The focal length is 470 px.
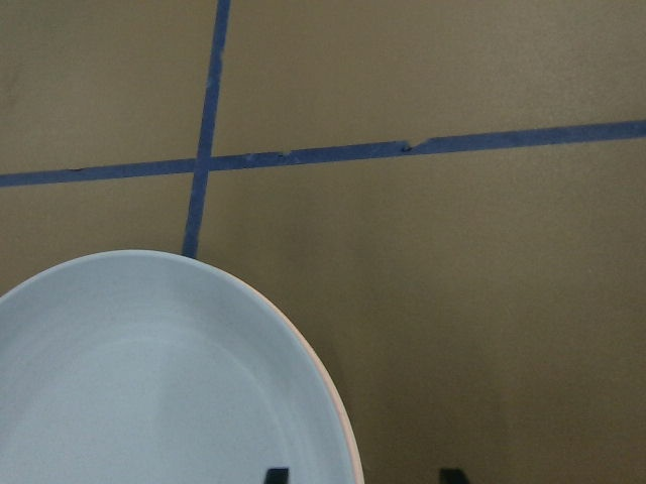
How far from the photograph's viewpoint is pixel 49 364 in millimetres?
244

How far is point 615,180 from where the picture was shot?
0.756 feet

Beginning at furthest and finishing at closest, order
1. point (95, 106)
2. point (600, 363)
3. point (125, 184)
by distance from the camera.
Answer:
point (95, 106) → point (125, 184) → point (600, 363)

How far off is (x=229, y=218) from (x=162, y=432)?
12.1cm

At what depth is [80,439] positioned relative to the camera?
0.234m

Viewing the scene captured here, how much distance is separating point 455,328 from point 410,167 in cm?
9.1

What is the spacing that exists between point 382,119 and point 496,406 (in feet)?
0.544

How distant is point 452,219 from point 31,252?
0.883ft

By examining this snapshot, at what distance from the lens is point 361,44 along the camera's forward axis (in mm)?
296

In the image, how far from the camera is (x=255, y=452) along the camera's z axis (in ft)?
0.707

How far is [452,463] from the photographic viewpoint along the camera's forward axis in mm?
209

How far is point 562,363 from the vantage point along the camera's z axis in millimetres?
211

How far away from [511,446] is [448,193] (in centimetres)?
12.5

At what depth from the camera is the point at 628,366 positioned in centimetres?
20.4

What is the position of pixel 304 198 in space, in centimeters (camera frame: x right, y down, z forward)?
(-1.2, -2.5, 27.1)

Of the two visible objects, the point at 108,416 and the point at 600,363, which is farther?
the point at 108,416

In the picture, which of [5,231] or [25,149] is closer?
[5,231]

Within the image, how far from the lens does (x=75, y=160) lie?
0.326 meters

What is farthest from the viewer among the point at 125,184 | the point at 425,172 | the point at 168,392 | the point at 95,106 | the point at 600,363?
the point at 95,106

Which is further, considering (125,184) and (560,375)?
(125,184)

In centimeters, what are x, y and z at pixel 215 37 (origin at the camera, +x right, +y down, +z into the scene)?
(-7.7, -14.4, 33.2)

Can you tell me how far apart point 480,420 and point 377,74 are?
0.202m

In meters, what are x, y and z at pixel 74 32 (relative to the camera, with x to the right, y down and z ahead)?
(-0.201, -0.167, 0.373)
